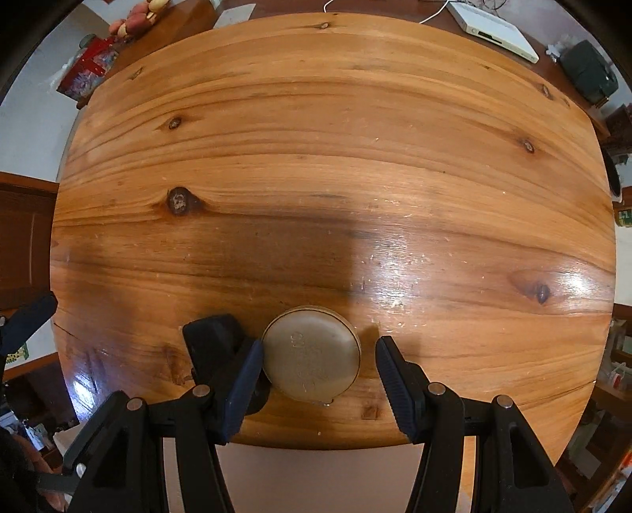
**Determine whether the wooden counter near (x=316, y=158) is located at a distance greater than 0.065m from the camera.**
yes

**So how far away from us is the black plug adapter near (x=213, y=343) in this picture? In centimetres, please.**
The camera is 11.8cm from the black plug adapter near (x=213, y=343).

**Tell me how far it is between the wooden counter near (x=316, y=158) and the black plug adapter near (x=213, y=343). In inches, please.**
Around 4.6in.

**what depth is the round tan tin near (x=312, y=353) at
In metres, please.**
The camera is 0.109m from the round tan tin near (x=312, y=353).

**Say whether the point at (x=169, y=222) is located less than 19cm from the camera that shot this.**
yes

